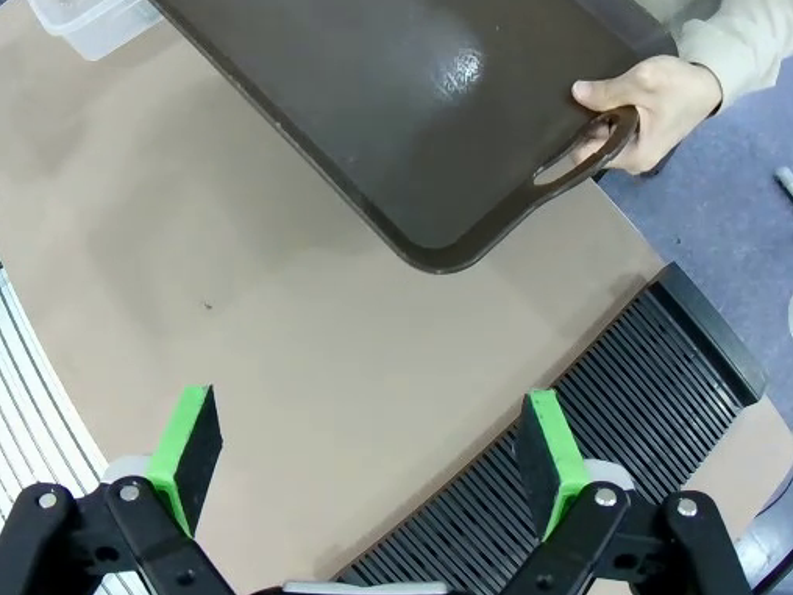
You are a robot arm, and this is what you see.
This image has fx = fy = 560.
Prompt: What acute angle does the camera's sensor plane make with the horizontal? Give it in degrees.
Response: 12°

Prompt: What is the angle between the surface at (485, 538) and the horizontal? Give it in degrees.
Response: 1°

